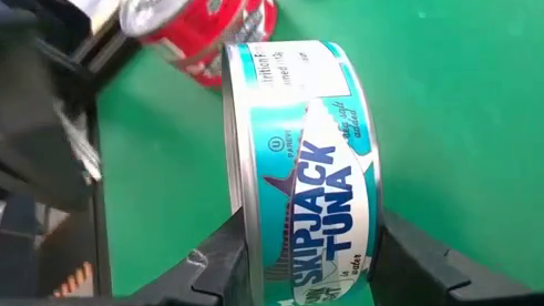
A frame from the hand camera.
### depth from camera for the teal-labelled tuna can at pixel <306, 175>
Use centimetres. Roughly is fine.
About 8 centimetres

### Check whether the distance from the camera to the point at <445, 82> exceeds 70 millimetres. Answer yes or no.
Yes

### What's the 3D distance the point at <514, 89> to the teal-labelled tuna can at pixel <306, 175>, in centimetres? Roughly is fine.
About 12 centimetres

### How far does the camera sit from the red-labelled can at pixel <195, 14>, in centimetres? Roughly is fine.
About 21 centimetres

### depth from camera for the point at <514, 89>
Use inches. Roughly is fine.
About 6 inches

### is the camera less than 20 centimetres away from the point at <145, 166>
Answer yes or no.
No

